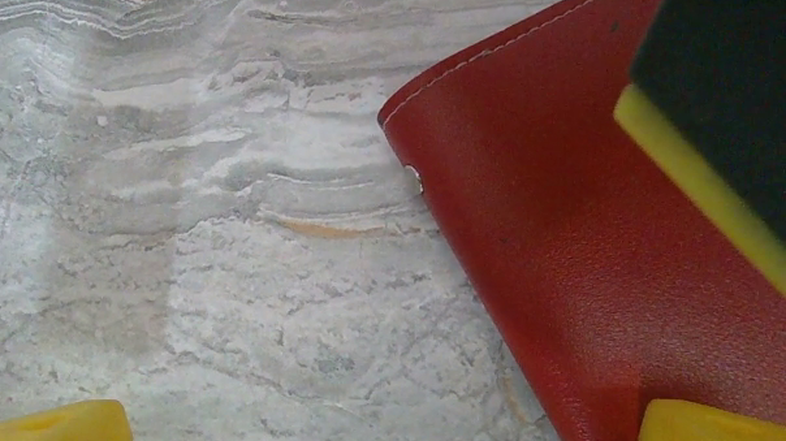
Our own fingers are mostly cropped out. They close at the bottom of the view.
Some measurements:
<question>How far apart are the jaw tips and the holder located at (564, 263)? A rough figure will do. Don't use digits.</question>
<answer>five centimetres</answer>
